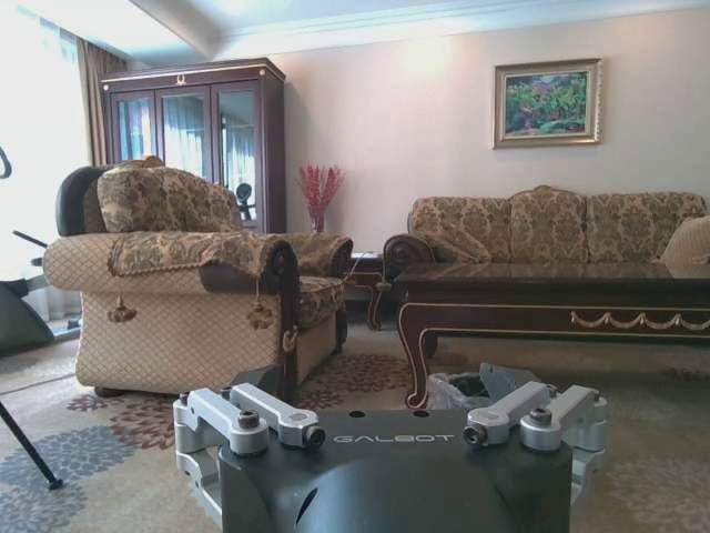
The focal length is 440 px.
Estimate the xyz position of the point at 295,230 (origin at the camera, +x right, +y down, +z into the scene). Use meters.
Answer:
(-0.535, -0.379, 3.834)

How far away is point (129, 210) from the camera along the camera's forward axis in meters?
1.63

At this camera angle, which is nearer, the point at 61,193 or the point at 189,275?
the point at 189,275

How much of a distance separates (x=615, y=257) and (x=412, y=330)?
6.579ft

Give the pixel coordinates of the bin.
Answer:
(457, 389)

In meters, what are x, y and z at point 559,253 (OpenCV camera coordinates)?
(1.437, -0.142, 3.085)

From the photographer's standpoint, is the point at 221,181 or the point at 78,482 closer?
the point at 78,482

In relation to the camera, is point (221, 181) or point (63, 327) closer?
point (63, 327)

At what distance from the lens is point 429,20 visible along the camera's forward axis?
346.1 cm

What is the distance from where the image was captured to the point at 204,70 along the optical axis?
3.42 metres

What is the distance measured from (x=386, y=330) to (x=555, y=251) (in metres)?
1.33

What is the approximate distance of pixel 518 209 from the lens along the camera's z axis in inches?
126.09

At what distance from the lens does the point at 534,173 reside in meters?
3.40

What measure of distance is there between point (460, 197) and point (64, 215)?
2552mm

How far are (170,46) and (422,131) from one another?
2220mm

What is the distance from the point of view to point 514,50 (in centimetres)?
335.2

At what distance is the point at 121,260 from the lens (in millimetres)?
1487

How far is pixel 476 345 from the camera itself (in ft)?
8.23
